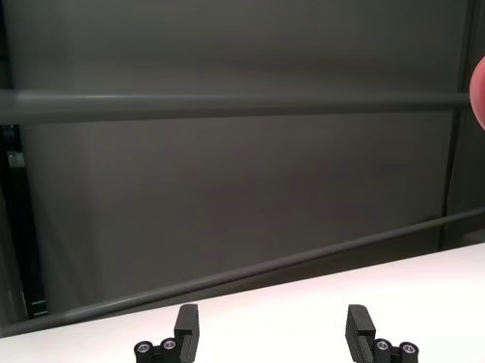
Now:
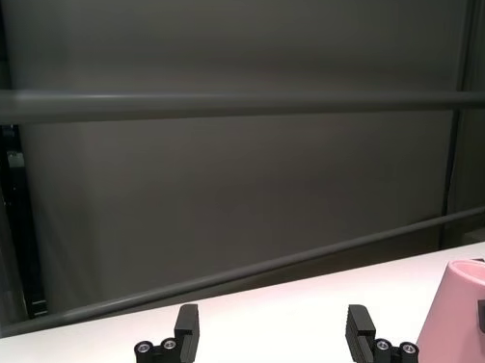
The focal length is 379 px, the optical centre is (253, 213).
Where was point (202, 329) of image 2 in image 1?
[202, 329]
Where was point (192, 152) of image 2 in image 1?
[192, 152]
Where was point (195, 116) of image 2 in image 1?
[195, 116]
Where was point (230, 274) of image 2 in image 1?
[231, 275]
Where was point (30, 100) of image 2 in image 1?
[30, 100]
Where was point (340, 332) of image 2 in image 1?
[340, 332]
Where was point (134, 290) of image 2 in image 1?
[134, 290]
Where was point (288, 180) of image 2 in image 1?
[289, 181]
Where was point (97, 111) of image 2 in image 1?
[98, 111]
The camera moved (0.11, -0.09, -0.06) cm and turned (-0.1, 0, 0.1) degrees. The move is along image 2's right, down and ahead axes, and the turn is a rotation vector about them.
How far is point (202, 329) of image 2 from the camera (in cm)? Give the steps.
In image 1: (202, 329)
Lens distortion: small
Without the rotation = (202, 329) rotated by (0.1, 0, -0.1) degrees = (202, 328)
Parallax in y = 328 - 329 = -1 px, too small to triangulate
Depth ≈ 39.6 cm
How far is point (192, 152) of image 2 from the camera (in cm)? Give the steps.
In image 1: (192, 152)
Lens distortion: small
Without the rotation = (192, 152) rotated by (0.1, 0, -0.1) degrees = (192, 151)
Parallax in y = 151 - 152 = -1 px, too small to triangulate
Depth ≈ 88.3 cm
